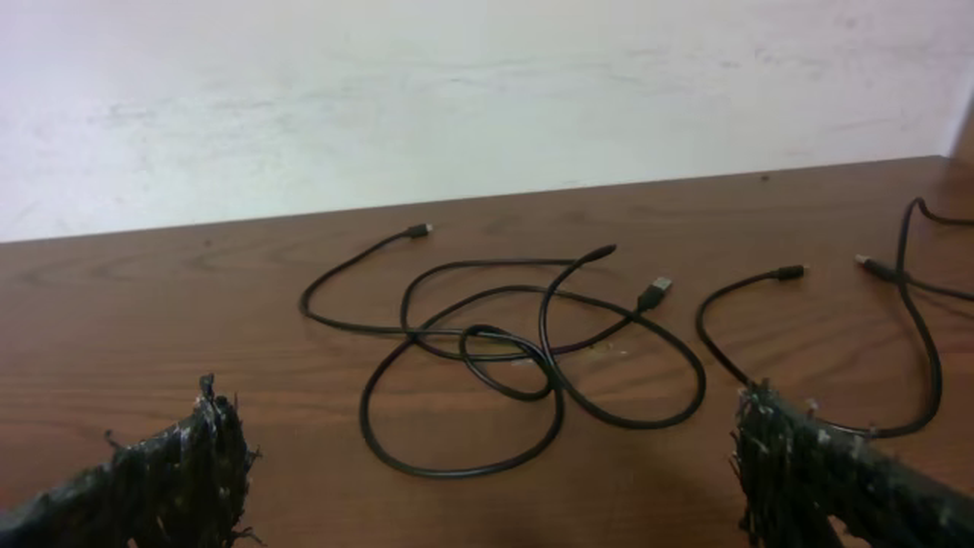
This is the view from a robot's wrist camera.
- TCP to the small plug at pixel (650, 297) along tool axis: 0.27 m
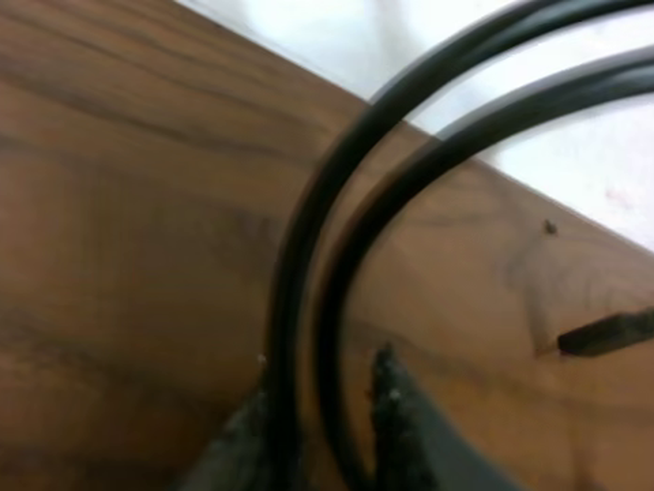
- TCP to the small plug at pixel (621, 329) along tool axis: 0.12 m
